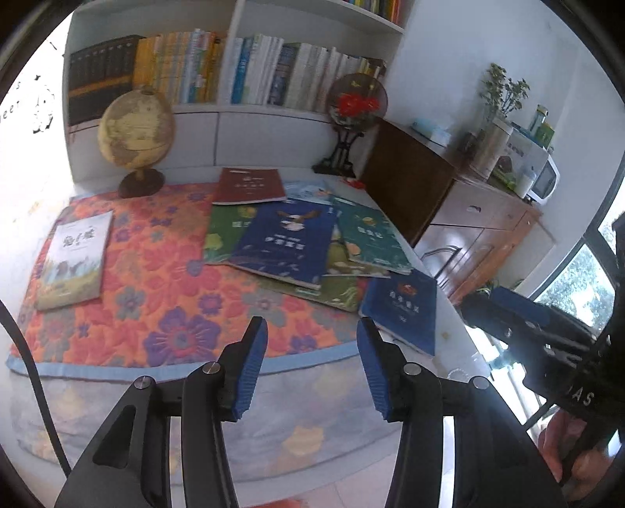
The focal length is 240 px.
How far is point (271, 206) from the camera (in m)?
0.508
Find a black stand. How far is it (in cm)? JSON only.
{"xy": [337, 165], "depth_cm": 76.8}
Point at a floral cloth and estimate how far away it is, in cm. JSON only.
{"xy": [166, 307], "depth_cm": 30.6}
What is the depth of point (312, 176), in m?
0.731
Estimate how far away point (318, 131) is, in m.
0.672
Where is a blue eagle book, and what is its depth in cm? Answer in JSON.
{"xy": [285, 244], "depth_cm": 43.4}
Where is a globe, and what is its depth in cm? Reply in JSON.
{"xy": [135, 133], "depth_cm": 33.6}
